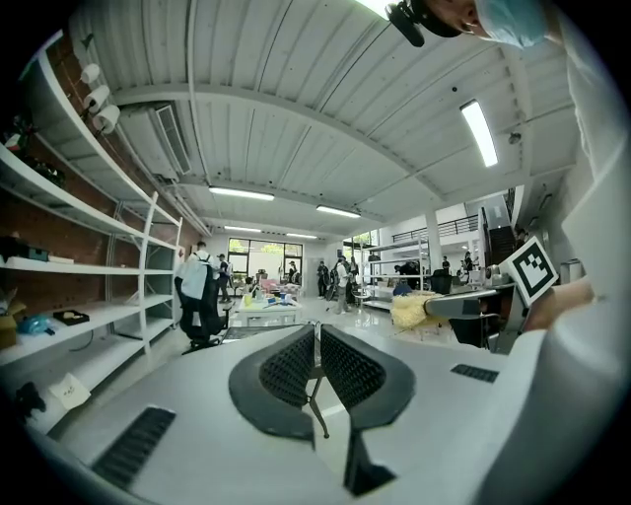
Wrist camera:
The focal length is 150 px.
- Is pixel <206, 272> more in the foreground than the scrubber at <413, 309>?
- No.
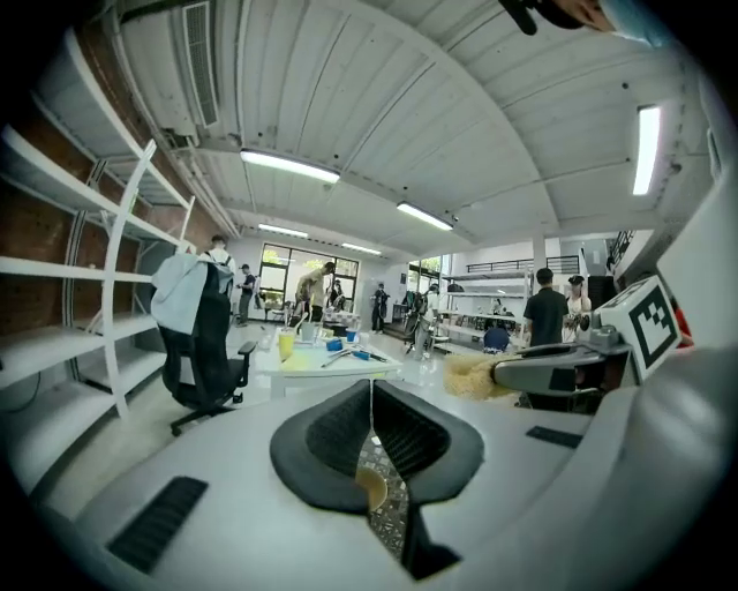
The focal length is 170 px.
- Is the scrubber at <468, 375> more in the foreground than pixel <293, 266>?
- Yes.
